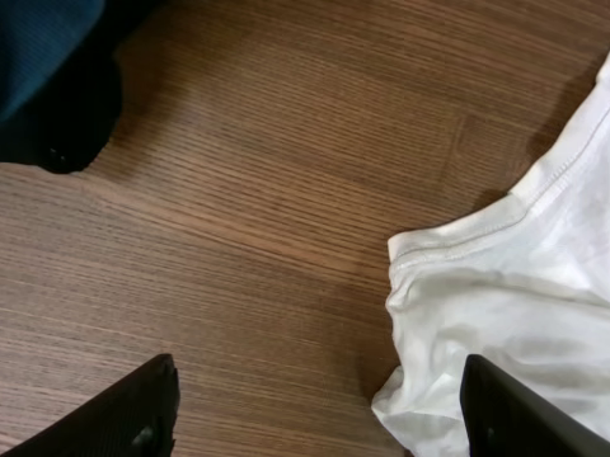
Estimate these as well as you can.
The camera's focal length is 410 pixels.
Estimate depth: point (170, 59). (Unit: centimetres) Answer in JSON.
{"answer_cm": 19.3}
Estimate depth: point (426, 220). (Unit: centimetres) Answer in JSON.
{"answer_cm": 20.9}
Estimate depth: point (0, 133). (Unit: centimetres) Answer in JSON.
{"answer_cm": 12.9}
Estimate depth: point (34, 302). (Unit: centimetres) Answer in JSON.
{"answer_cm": 20.0}
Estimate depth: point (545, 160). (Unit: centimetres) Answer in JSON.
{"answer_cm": 20.6}
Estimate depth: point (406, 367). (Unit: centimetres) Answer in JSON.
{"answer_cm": 20.9}
